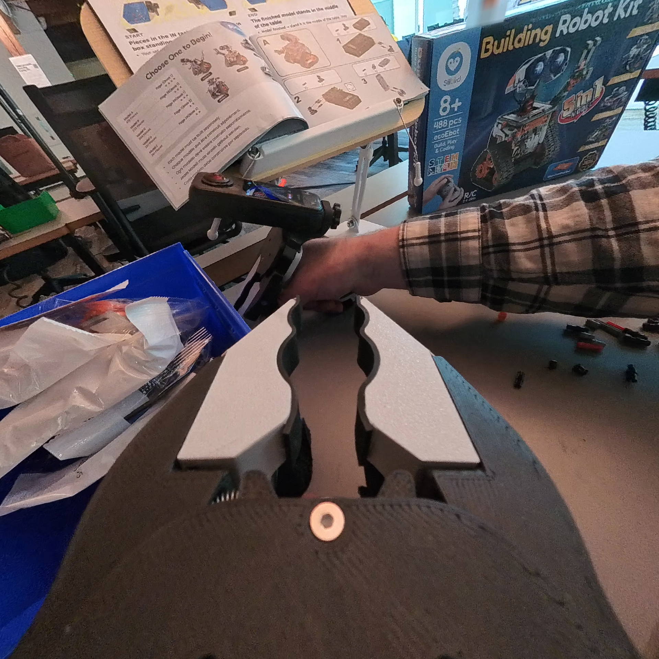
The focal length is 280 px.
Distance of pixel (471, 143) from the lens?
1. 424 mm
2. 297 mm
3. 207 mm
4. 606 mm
1
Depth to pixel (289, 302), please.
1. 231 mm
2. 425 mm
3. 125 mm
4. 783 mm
3
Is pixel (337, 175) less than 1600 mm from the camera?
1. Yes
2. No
2
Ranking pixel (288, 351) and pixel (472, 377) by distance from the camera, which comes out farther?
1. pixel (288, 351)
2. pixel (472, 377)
2
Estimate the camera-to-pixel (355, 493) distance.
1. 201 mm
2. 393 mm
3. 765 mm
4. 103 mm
1
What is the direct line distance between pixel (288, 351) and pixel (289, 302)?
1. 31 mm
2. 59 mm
1
